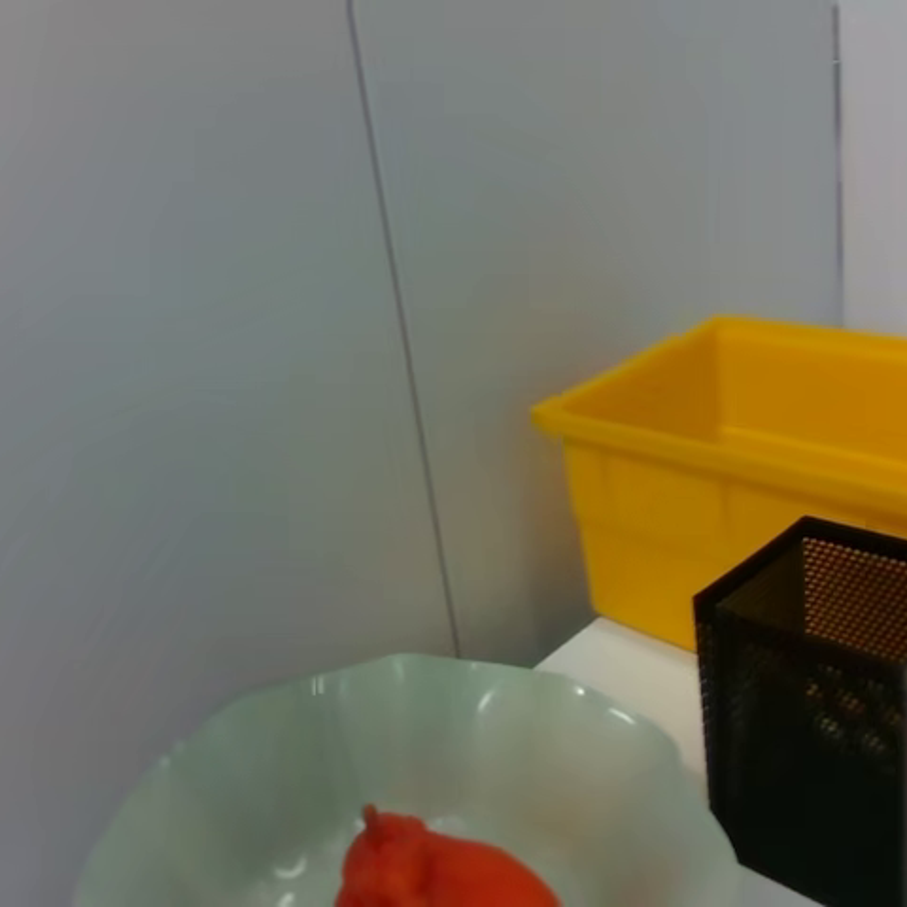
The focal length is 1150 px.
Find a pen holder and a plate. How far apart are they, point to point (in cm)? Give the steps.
Pen holder: pixel (817, 700), depth ~ 36.4 cm
Plate: pixel (278, 777), depth ~ 46.2 cm
Gap across the image ~ 17.8 cm
Depth gap = 46.2 - 36.4 = 9.8 cm
Distance = sqrt(gap across the image**2 + depth gap**2) = sqrt(17.8**2 + 9.8**2) = 20.3 cm
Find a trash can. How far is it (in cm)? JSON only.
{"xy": [732, 456], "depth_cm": 46.0}
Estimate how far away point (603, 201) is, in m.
0.591
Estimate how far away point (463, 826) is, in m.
0.462
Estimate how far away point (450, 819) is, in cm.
46.6
